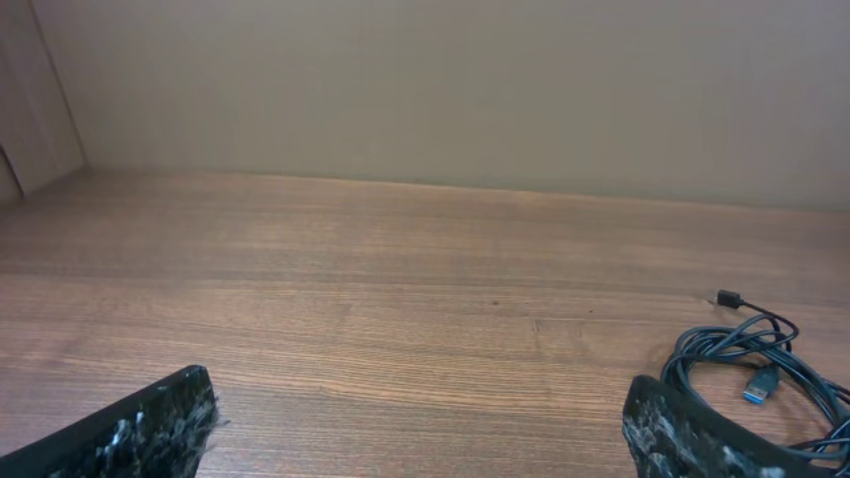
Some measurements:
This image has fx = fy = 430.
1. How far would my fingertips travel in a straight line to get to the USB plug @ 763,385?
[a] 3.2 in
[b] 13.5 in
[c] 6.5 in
b
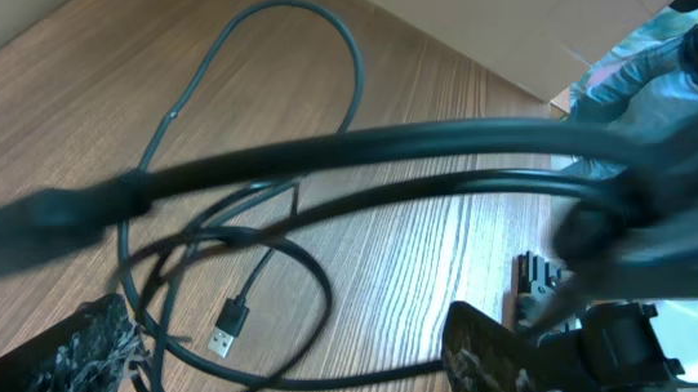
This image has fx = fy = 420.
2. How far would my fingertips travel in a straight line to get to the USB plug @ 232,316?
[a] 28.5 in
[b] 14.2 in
b
